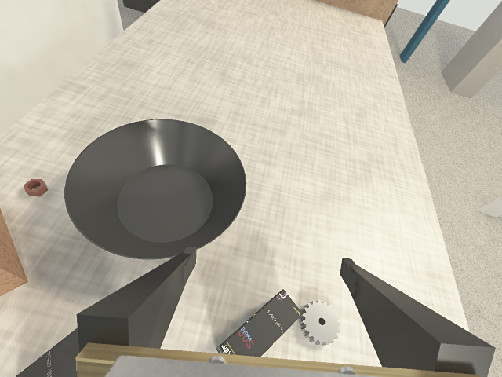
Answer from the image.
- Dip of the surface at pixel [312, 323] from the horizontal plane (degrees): 0°
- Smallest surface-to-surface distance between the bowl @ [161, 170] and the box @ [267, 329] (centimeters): 6.6 cm
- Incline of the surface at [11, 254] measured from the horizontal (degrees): 90°
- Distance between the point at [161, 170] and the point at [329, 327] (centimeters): 23.8 cm
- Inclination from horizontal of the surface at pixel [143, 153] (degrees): 53°
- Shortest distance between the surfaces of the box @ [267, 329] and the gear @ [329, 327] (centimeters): 1.1 cm
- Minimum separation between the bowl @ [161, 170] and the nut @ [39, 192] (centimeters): 5.7 cm
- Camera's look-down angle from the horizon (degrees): 54°
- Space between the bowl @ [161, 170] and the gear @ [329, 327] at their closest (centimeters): 10.4 cm
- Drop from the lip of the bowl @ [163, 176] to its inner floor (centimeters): 4.2 cm
